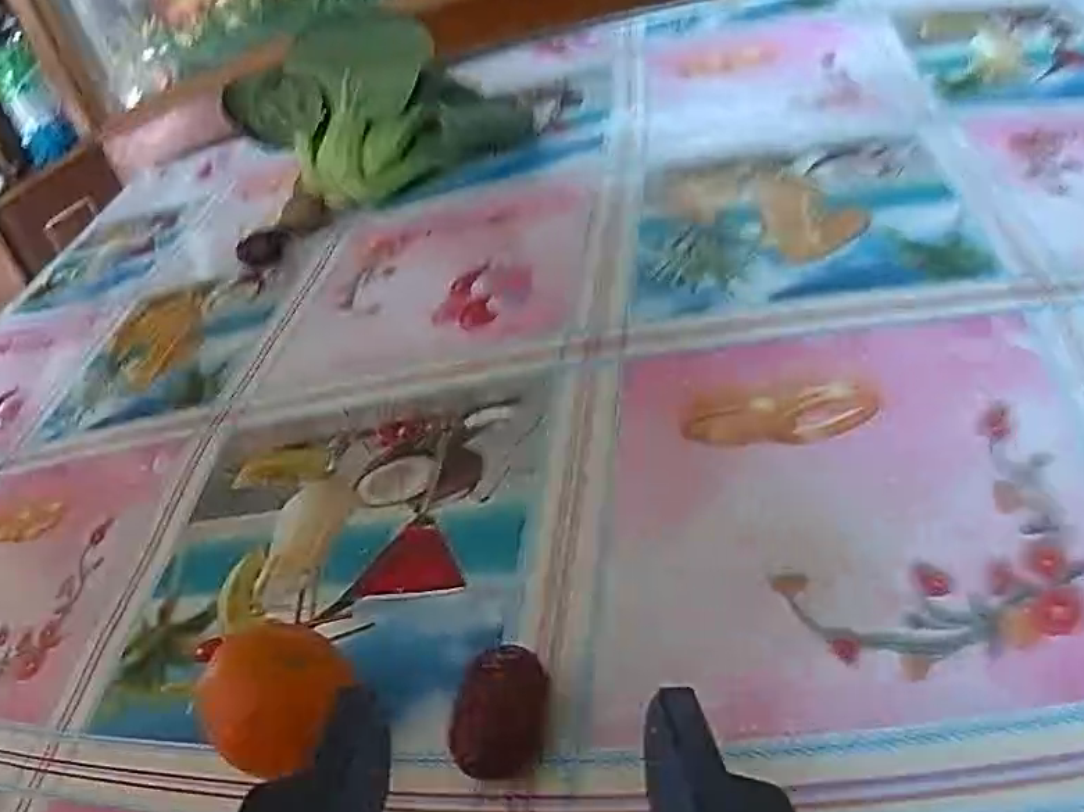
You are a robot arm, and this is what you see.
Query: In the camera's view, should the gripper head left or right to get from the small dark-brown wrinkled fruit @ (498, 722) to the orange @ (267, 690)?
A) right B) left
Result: B
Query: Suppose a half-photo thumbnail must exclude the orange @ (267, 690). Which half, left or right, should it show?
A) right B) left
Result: A
